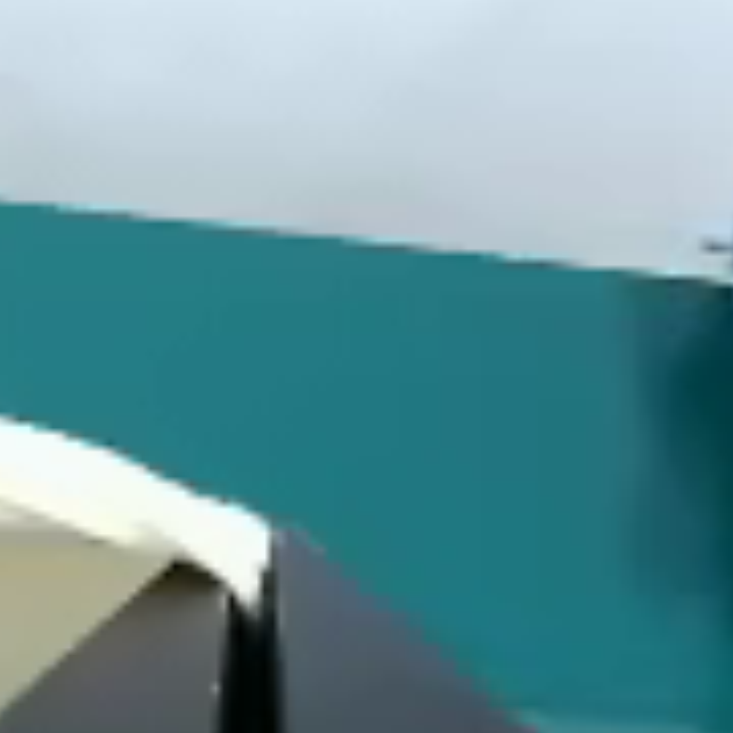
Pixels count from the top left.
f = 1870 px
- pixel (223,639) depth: 0.143 metres
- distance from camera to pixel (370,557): 0.646 metres
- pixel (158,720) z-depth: 0.126 metres
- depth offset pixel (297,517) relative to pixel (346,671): 0.518 metres
